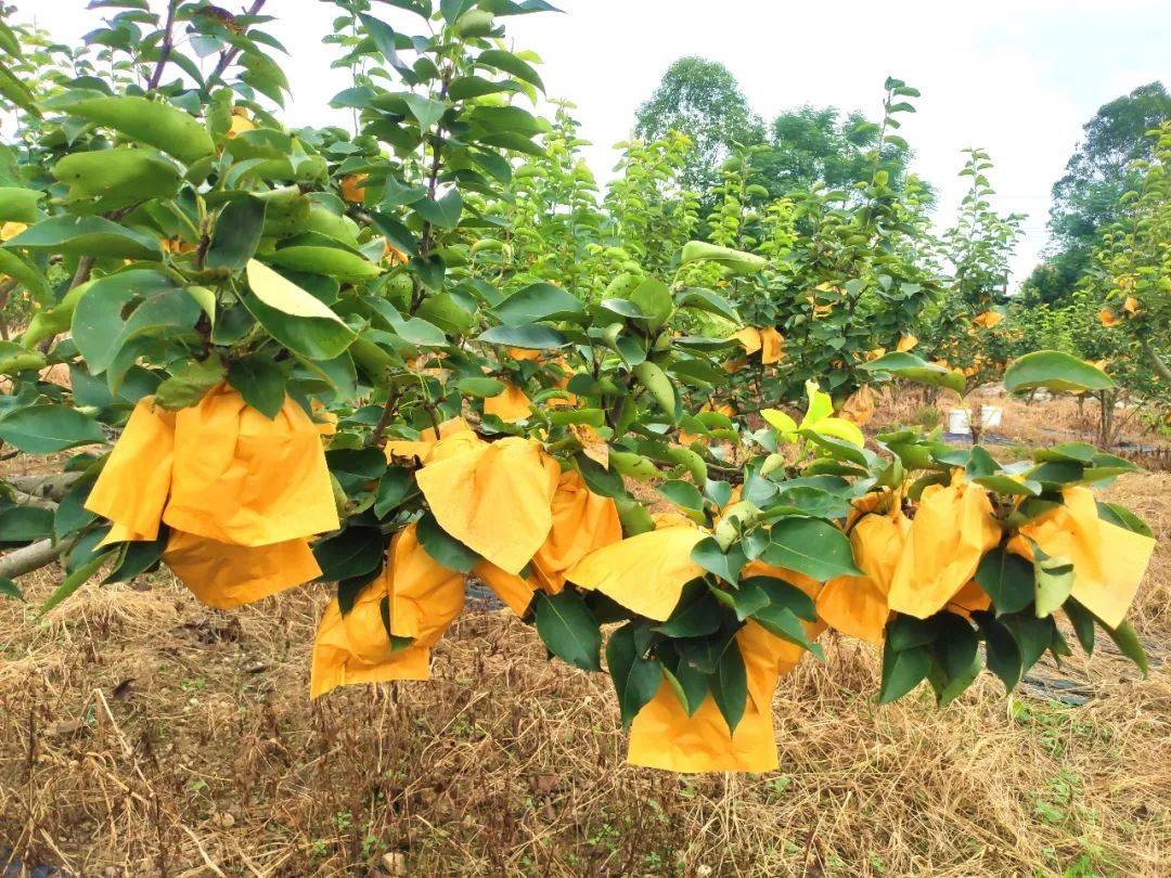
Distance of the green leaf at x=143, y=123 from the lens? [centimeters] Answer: About 83.2cm.
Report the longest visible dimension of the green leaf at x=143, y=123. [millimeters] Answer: Probably 141mm.
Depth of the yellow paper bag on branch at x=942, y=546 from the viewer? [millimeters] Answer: I'd estimate 947mm.
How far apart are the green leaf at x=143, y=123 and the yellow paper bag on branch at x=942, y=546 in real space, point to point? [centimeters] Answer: Close to 79.0cm.
